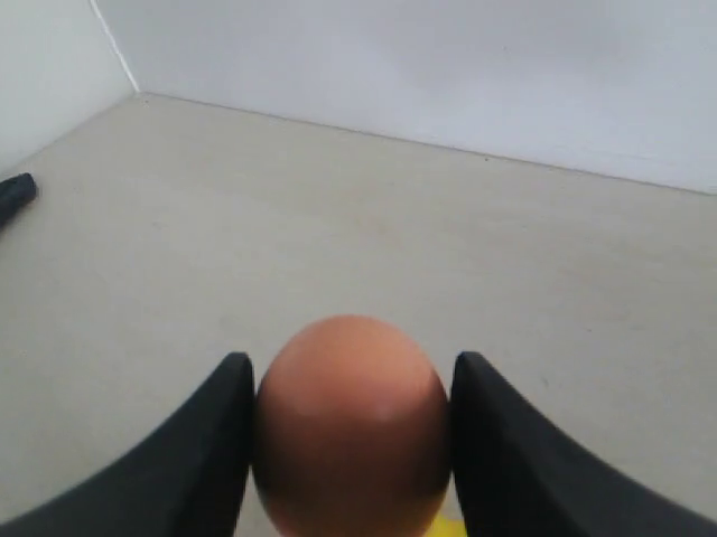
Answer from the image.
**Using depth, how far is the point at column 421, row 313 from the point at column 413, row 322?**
7 millimetres.

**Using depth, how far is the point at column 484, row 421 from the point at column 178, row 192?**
401 millimetres.

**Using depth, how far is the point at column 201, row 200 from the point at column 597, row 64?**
293 millimetres.

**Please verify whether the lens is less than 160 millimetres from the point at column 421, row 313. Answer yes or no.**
No.

